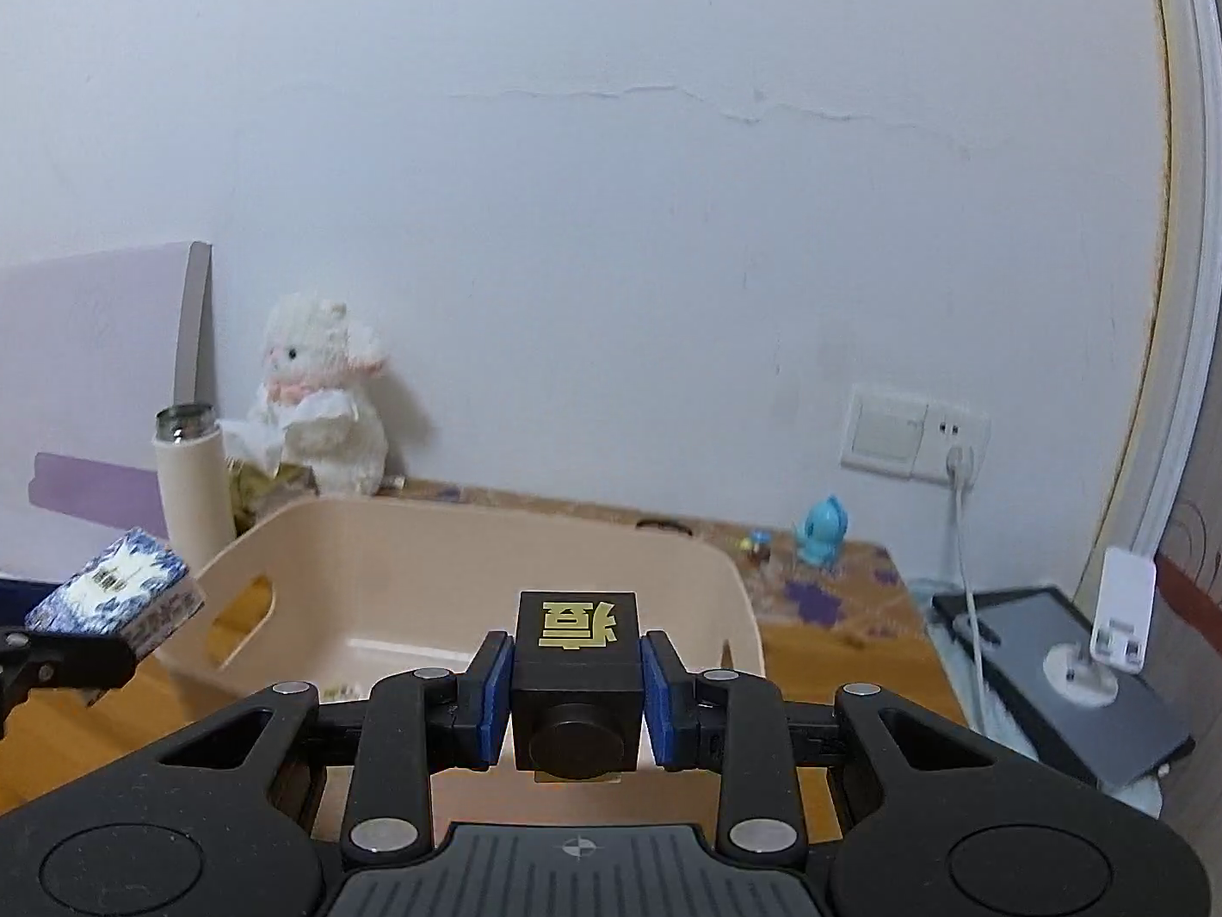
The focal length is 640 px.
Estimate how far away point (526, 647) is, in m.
0.131
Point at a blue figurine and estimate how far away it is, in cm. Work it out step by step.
Position in the image: (823, 530)
Endpoints: (808, 563), (834, 496)
Apparent size = √((834 − 808)² + (563 − 496)²) = 72 px
Real size ≈ 7.4 cm
Depth = focal length × real size ÷ apparent size = 640 × 7.4 ÷ 72 = 65.8 cm
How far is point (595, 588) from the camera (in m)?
0.423
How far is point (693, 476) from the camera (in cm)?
70.6
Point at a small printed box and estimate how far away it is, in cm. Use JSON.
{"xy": [134, 592], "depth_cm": 17.6}
